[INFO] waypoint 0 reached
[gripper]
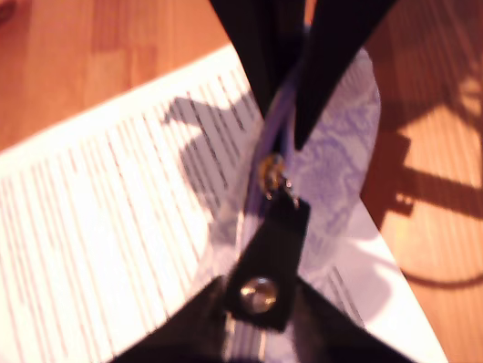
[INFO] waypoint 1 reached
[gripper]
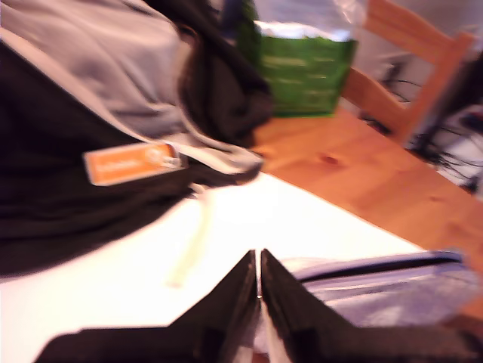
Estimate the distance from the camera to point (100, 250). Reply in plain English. Depth: 30.8 centimeters.
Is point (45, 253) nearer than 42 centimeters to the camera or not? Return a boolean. true
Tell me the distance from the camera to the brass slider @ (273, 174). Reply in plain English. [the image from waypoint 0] I'd say 11.9 centimeters.
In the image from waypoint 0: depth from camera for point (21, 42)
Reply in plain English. Maybe 28.6 centimeters.
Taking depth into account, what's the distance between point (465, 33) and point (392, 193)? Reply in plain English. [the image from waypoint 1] They're about 32.2 centimeters apart.
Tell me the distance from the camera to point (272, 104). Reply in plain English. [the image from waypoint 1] Maybe 45.5 centimeters.
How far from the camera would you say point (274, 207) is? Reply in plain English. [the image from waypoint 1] The camera is 39.4 centimeters from point (274, 207).
